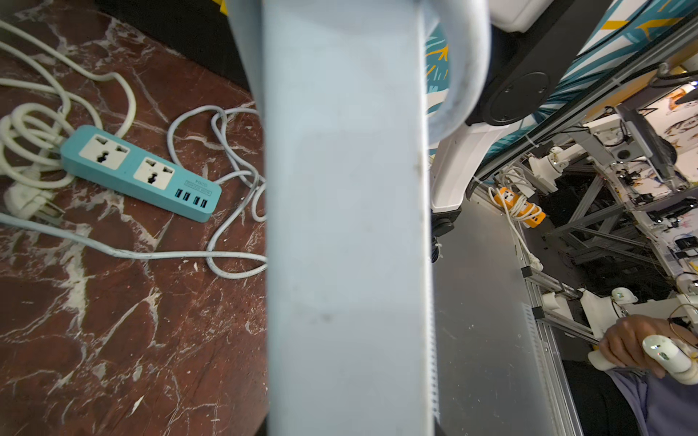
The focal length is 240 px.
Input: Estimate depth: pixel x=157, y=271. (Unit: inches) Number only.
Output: 12.2
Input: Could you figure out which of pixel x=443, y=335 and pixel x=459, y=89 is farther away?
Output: pixel x=443, y=335
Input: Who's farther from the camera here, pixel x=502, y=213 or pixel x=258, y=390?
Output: pixel x=502, y=213
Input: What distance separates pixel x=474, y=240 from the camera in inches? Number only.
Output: 28.3
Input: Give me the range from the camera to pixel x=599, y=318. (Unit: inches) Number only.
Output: 31.6
